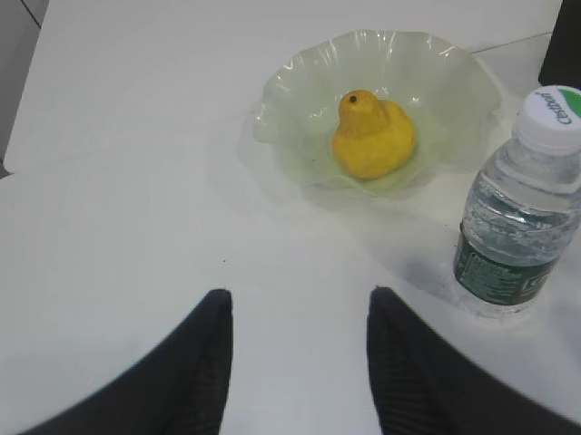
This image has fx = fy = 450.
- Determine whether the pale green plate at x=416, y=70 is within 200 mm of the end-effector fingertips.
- No.
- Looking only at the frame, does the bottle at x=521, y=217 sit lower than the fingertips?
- No.
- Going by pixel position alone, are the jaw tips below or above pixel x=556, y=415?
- In the picture, the jaw tips are above pixel x=556, y=415.
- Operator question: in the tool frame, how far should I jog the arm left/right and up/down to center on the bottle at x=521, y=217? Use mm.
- Shift 122 mm to the right and 22 mm down.
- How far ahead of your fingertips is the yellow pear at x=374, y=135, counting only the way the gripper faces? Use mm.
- 276 mm or so.
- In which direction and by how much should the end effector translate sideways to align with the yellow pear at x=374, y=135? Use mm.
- It comes to 67 mm to the right.
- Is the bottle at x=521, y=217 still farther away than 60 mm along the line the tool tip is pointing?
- Yes.
